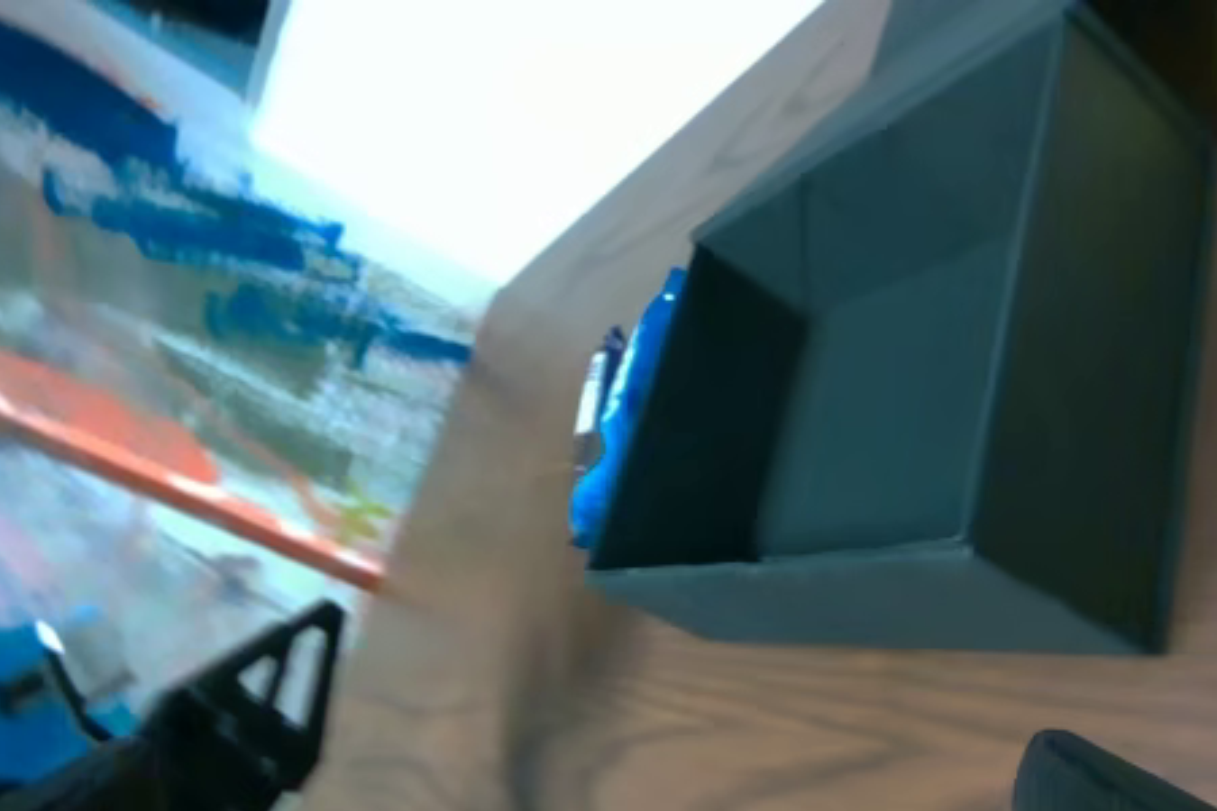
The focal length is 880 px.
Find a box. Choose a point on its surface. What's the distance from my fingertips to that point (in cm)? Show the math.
Where the fingertips would meet: pixel (573, 804), depth ≈ 9.5 cm
Box: pixel (899, 487), depth ≈ 34.6 cm
Ahead = object depth − fingertip depth = 34.6 − 9.5 = 25.1 cm
Right of the fingertips ≈ 12.8 cm
Down from the fingertips ≈ -3.2 cm
Total distance = √(ahead² + right² + down²) = √(25.1² + 12.8² + (-3.2)²) = 28.4 cm
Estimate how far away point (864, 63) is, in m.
0.536
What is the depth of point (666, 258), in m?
0.685
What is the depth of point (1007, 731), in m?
0.264
